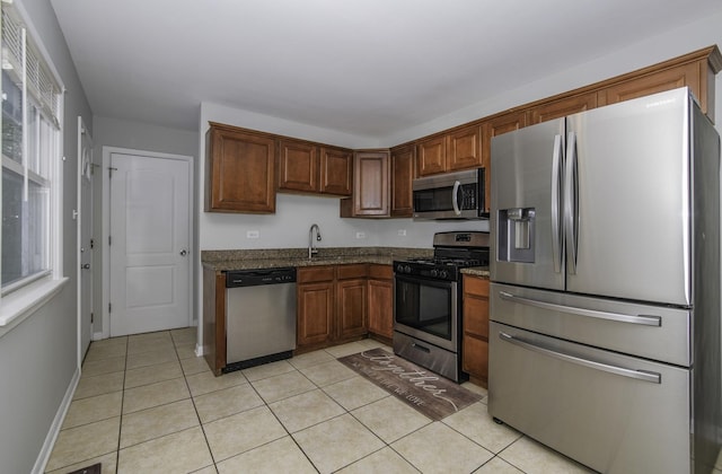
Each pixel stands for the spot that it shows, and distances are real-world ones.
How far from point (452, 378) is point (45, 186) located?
3095 mm

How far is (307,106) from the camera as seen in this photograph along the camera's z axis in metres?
3.47

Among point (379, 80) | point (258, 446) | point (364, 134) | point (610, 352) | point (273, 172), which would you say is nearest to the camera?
point (610, 352)

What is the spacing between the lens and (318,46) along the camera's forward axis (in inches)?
93.4

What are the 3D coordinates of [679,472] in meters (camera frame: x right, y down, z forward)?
(1.34, 0.99, 1.43)

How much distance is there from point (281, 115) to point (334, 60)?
138 cm

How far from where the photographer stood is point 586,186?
170cm

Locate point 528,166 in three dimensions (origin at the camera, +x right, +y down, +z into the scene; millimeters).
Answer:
(957, -403, 1949)

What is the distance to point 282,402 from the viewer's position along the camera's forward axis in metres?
2.42

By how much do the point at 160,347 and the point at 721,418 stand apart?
173 inches

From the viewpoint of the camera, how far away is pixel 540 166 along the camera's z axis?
188cm

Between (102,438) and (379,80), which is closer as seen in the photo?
(102,438)

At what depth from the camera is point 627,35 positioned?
2.21 metres

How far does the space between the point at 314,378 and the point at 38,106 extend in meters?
2.49

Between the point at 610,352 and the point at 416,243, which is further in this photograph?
the point at 416,243

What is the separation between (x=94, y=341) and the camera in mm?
3744

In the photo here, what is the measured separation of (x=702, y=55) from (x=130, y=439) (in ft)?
12.7

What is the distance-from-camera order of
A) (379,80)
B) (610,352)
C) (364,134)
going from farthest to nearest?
1. (364,134)
2. (379,80)
3. (610,352)

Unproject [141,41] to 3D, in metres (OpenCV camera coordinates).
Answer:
(-1.50, -1.34, 2.33)

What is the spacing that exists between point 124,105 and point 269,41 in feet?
7.02

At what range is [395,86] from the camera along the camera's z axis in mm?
2998

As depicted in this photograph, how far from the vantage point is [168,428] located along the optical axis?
2.09 metres

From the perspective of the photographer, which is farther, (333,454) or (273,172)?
(273,172)
